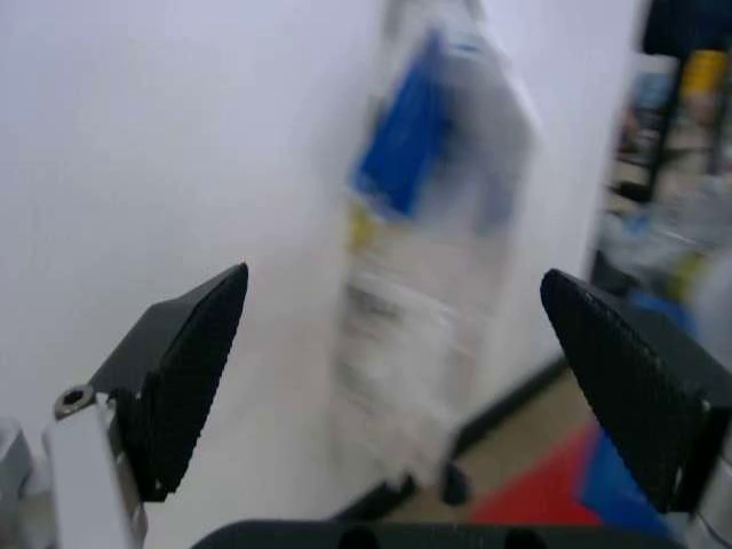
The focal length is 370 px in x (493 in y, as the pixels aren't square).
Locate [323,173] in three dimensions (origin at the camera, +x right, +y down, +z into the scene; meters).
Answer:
(-0.042, -0.082, 0.380)

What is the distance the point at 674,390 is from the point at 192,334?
0.347 feet

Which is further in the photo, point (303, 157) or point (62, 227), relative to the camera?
point (303, 157)

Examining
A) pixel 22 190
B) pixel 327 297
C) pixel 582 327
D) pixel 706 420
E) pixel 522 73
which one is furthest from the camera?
pixel 522 73

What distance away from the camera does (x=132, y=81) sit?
0.267 m

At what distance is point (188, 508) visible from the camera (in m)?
0.387

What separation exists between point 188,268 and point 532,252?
23.31 inches

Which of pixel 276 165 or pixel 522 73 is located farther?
pixel 522 73

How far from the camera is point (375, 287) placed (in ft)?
1.238

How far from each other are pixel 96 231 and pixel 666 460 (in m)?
0.337

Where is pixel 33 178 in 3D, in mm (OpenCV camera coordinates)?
(-224, -51, 248)

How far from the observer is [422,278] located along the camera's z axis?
36.8cm

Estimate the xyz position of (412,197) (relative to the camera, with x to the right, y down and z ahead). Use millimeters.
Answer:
(47, -60, 359)

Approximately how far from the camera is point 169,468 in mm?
83

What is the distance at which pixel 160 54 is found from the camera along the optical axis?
0.273m

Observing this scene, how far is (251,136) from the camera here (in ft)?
1.075

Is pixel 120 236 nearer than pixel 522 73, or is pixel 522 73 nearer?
pixel 120 236

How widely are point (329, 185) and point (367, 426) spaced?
0.620 feet

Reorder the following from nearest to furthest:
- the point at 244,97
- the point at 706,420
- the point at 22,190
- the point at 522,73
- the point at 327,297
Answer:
the point at 706,420 < the point at 22,190 < the point at 244,97 < the point at 327,297 < the point at 522,73

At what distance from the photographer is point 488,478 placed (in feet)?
2.067

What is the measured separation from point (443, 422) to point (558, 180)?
48.2 centimetres

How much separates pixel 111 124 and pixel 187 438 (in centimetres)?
25.2

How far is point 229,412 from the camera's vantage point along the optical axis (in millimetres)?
388
